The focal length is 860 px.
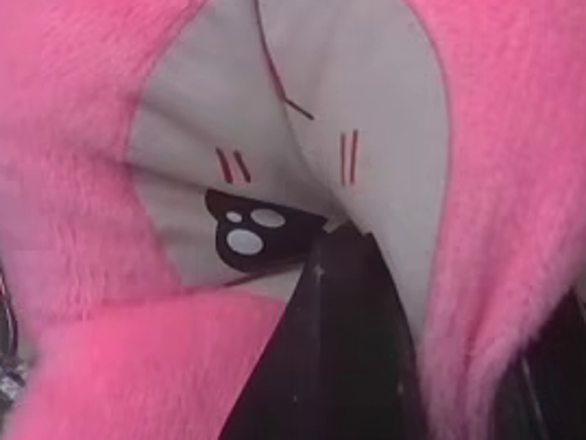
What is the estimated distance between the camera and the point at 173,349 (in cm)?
9.1

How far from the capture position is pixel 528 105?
0.07 m

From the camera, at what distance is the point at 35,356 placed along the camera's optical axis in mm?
99

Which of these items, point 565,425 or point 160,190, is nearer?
point 565,425

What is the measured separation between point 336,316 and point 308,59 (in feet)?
0.10

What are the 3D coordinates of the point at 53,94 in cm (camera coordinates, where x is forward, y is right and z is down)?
(9.2, -2.6, -1.3)

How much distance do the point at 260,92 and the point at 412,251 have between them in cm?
2.8

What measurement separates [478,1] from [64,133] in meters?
0.05

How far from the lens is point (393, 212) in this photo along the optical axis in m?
0.08

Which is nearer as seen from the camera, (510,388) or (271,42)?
(510,388)

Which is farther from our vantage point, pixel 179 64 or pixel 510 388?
pixel 179 64

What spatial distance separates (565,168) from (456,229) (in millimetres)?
10

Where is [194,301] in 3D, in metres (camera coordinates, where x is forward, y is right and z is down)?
(0.096, -0.011, 0.009)

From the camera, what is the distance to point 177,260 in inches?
3.86

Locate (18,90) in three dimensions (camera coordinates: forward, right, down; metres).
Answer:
(0.093, -0.030, -0.014)

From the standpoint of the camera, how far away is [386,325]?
0.07 meters

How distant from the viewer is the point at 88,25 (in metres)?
0.09

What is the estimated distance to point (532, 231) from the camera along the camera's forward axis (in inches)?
2.62

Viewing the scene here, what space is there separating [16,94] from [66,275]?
0.81 inches

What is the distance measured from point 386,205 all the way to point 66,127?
0.04 meters

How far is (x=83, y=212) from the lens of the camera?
0.10m
